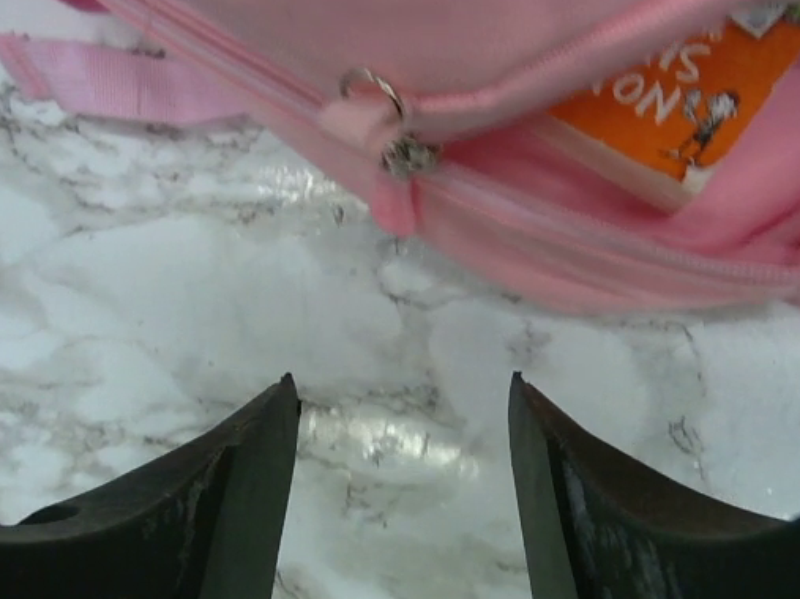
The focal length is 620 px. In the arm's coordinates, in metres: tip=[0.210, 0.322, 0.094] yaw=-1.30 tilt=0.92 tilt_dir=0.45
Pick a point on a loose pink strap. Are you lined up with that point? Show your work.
Loose pink strap: at (108, 78)
Going straight down, the gripper lands at: (461, 379)
Gap right in the image ≈ -0.141 m
Gap up in the image ≈ 0.122 m
Image right, in the arm's axes = (cos(yaw), sin(yaw)) = (cos(-1.30), sin(-1.30)) = (0.267, -0.964)
Image up, in the arm's axes = (-sin(yaw), cos(yaw)) = (0.964, 0.267)
Move = gap right × image right + gap up × image up = -0.141 × (0.267, -0.964) + 0.122 × (0.964, 0.267) = (0.080, 0.168) m
Goal = tip + move = (0.210, 0.322) + (0.080, 0.168) = (0.290, 0.490) m
Length of the move = √(0.080² + 0.168²) = 0.186 m
Lined up (within 0.02 m)? 0.186 ≥ 0.02, so no
